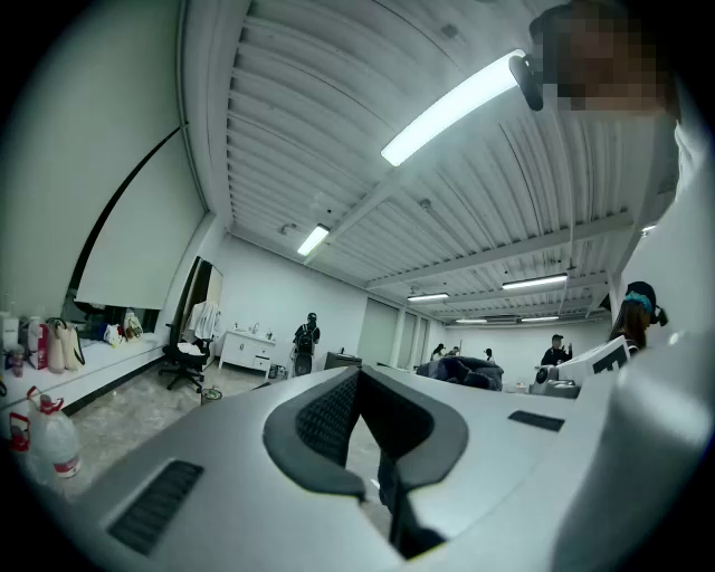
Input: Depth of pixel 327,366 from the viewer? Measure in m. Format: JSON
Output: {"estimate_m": 4.11}
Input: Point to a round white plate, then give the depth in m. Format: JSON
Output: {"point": null, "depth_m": null}
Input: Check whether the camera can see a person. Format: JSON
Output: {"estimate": true}
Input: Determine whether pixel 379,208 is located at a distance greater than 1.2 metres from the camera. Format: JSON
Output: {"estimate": true}
